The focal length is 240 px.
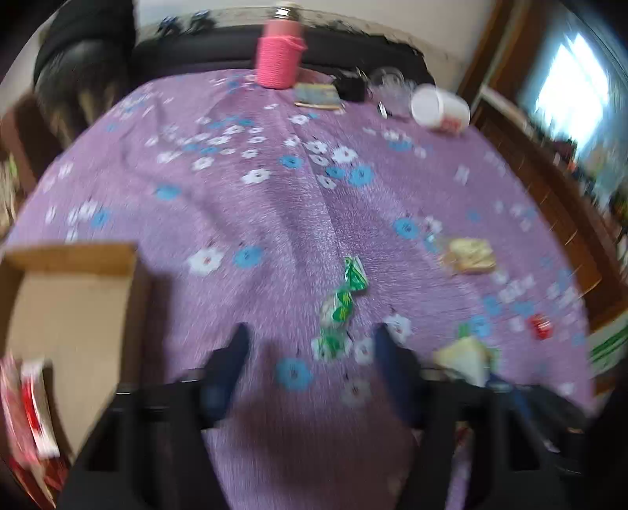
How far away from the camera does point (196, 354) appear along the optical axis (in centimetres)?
13.2

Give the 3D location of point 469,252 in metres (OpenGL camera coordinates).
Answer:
(0.158, 0.012, -0.206)

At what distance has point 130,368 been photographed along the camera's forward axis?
0.096 meters

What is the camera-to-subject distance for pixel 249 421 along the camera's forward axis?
0.117 metres

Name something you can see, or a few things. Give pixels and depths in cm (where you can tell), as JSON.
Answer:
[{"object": "red-and-white packet", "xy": [28, 404]}, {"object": "purple flowered cloth", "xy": [255, 204], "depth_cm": 19.9}, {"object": "cardboard box", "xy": [70, 299]}]

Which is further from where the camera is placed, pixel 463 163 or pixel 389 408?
pixel 463 163

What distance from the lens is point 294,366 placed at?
141mm

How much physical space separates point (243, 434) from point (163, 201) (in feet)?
0.649

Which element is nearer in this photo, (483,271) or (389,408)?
(389,408)

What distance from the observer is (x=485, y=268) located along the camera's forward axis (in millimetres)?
206

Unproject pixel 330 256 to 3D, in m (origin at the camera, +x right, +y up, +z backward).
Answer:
(0.014, 0.006, -0.186)

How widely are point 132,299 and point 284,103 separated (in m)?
0.350

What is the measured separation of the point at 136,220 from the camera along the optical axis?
0.171 meters

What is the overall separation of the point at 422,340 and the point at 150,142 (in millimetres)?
361

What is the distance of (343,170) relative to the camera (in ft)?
0.785

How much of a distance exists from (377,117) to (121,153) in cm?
40.4

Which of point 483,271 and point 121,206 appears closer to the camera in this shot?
point 121,206

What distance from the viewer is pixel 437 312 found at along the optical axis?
177 mm
